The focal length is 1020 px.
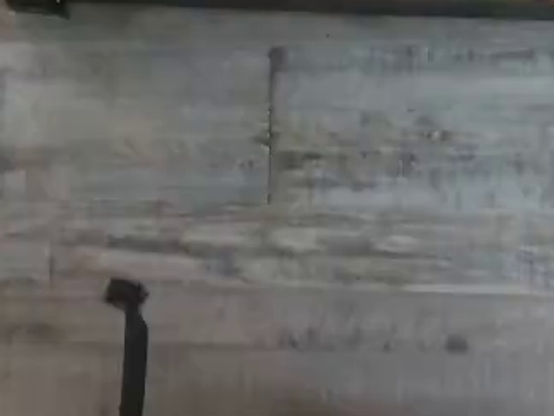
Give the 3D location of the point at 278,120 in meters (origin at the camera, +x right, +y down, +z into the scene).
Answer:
(0.001, -0.073, 0.846)

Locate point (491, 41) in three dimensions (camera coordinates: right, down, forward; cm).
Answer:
(17.7, -13.7, 84.0)

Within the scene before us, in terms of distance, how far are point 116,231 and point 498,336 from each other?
322 mm

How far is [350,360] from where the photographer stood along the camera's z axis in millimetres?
830

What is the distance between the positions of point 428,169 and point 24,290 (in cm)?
34.6

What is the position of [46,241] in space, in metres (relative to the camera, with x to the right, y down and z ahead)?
(-0.189, 0.027, 0.853)

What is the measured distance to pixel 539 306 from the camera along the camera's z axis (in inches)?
32.32

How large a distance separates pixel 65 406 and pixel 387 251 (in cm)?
29.0

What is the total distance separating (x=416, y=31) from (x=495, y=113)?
9.4cm

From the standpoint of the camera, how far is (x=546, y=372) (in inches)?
32.17

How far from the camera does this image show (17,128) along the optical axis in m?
0.861

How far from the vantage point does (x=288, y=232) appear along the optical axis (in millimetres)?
839

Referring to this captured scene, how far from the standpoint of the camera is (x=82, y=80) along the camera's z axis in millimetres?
860

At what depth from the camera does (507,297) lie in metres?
0.823

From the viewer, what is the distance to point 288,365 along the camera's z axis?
833 mm

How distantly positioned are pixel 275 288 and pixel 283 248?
34 mm

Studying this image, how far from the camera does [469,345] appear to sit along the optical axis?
823 mm

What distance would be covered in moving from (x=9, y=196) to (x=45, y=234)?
0.043 m
